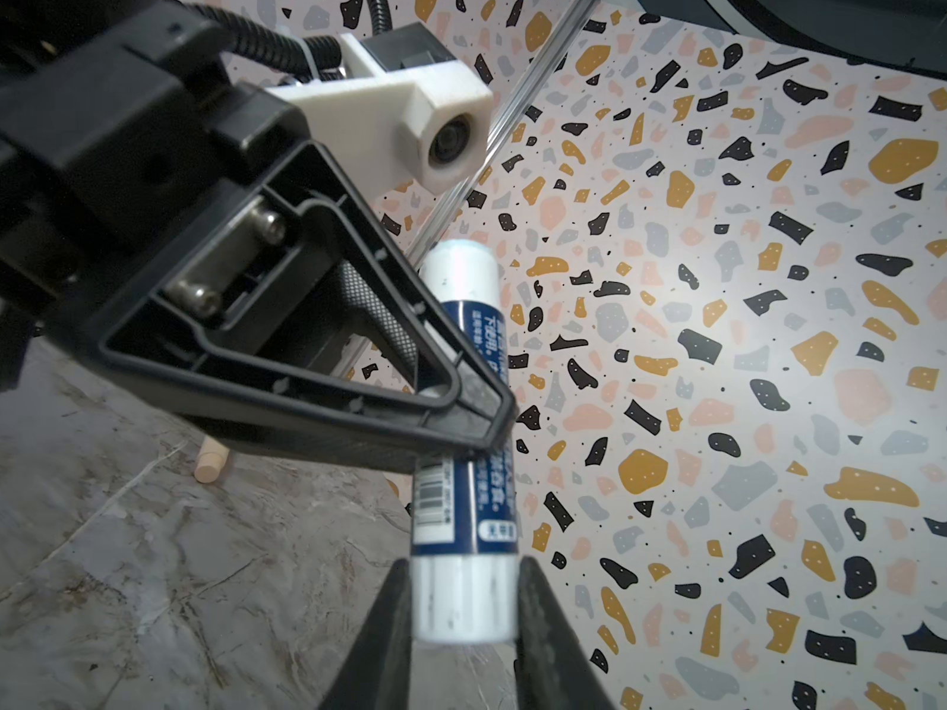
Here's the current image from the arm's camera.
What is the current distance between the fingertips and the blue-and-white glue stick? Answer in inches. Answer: 0.7 inches
